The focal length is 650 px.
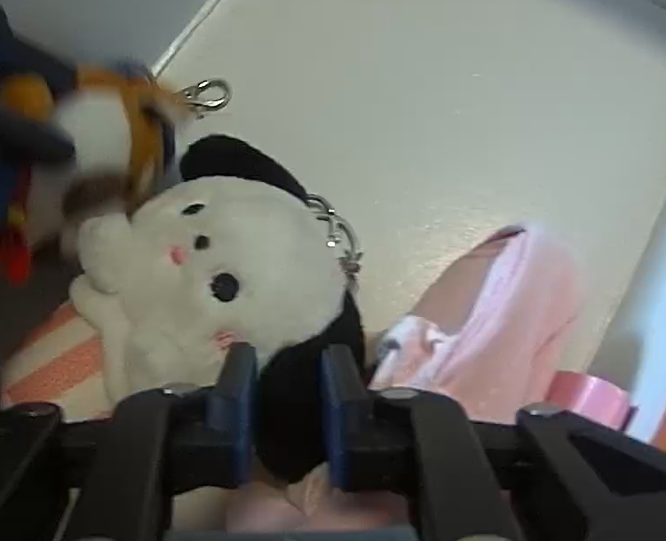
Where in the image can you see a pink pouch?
[508, 309]

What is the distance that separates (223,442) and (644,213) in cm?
19.7

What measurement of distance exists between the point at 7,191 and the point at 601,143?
0.209 m

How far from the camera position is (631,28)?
249 millimetres

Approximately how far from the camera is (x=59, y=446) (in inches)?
3.25

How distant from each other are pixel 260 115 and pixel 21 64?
0.106 meters

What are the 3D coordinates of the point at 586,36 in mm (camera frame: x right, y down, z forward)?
(107, -94, 250)

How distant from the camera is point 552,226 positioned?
0.763ft

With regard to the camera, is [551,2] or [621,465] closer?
[621,465]

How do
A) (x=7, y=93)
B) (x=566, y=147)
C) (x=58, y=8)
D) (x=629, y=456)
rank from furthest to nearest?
(x=566, y=147), (x=58, y=8), (x=7, y=93), (x=629, y=456)

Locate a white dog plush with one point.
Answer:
(206, 282)

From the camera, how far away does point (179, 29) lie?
27.4 centimetres

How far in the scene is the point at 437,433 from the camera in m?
0.086

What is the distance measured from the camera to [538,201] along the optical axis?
236mm

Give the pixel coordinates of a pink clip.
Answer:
(592, 398)

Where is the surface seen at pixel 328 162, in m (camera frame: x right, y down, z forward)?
(-0.002, -0.041, 0.248)

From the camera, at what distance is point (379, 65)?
25.7cm

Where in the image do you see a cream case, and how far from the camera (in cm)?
(480, 6), 25.9 cm

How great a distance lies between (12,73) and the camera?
171 millimetres

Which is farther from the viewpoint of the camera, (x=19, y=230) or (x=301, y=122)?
(x=301, y=122)

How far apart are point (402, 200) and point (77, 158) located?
0.116 metres
